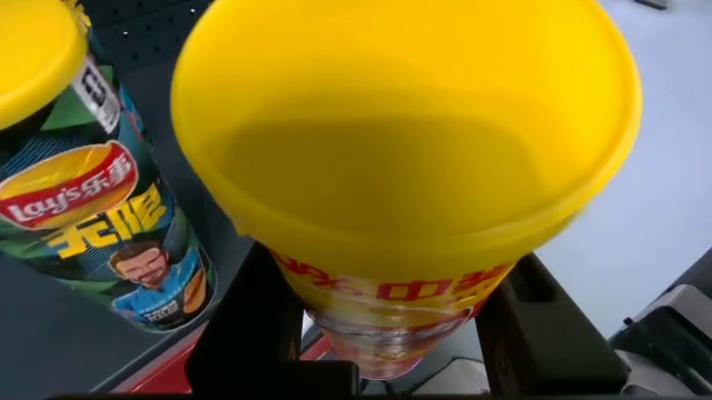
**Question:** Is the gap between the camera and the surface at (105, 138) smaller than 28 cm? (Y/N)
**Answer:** Y

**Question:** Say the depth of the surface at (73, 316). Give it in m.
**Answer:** about 0.26 m

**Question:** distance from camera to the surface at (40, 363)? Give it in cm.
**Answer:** about 24 cm

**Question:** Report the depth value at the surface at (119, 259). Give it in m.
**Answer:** about 0.16 m

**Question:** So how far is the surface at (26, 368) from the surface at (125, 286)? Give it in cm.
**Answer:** about 14 cm

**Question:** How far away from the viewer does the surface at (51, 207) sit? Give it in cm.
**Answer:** about 12 cm

